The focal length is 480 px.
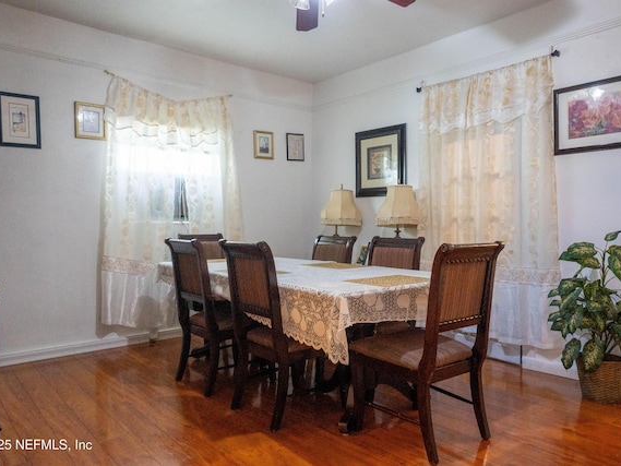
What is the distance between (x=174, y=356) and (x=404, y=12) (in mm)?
3060

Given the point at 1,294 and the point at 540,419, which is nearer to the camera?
the point at 540,419

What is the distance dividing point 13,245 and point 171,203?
1.20 metres

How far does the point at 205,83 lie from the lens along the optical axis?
4.40m

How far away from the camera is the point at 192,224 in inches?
168

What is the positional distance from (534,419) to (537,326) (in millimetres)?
945

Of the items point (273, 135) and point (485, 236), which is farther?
point (273, 135)

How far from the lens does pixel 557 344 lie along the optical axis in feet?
10.3

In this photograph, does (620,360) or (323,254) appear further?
(323,254)

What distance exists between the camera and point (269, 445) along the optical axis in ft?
7.04

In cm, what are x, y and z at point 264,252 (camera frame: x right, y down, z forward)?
(-21, 9, 220)

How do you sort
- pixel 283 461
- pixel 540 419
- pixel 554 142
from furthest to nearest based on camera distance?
pixel 554 142
pixel 540 419
pixel 283 461

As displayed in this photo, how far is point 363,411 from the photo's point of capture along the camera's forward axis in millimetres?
2272

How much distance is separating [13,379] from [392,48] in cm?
378

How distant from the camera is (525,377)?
3.12 m

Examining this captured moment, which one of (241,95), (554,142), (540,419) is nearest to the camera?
(540,419)

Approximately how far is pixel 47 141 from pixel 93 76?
2.07 feet

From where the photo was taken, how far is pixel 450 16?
346 cm

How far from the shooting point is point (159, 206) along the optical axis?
4.10 metres

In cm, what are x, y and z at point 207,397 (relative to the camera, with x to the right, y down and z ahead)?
(-59, 95, 275)

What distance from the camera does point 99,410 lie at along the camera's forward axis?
2.57 metres

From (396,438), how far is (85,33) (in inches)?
143

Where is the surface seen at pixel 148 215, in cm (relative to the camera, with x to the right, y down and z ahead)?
(-135, -15, 400)
